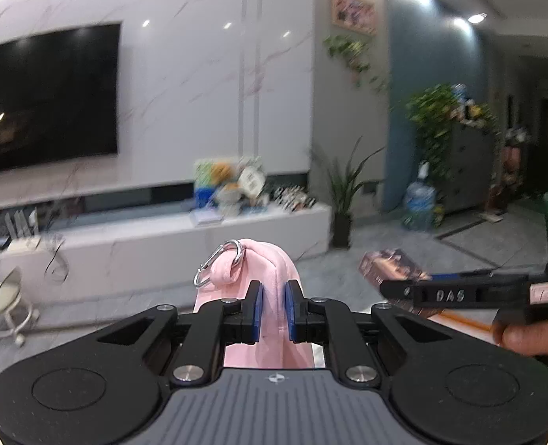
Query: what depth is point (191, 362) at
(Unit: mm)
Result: 65 millimeters
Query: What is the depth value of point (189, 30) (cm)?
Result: 133.1 centimeters
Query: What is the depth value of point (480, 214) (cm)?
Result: 277.7 centimeters
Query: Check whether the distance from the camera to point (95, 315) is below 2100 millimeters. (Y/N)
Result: Y
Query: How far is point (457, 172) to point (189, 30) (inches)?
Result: 97.0 inches
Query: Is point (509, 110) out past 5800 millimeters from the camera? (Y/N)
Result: N
